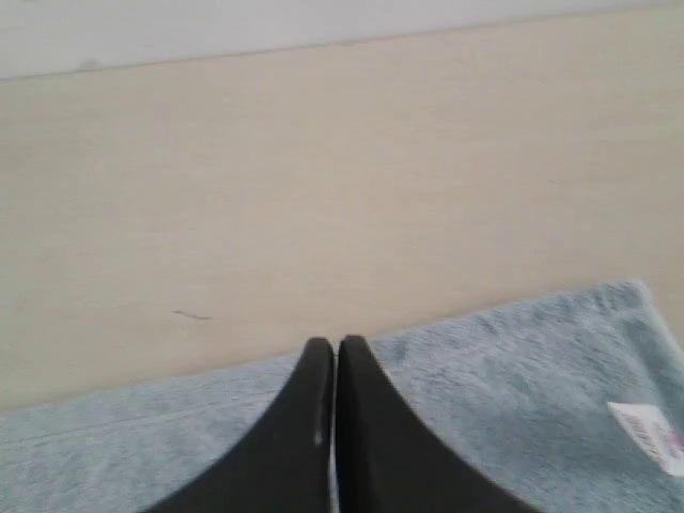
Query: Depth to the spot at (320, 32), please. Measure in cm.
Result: 43.6 centimetres
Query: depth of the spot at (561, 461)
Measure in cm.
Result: 24.9 centimetres
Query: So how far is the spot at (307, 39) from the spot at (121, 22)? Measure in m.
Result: 0.149 metres
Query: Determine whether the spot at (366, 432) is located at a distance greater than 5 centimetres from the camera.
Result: yes
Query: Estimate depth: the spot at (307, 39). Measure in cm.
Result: 44.0 centimetres
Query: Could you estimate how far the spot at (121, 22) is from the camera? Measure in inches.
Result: 16.8 inches
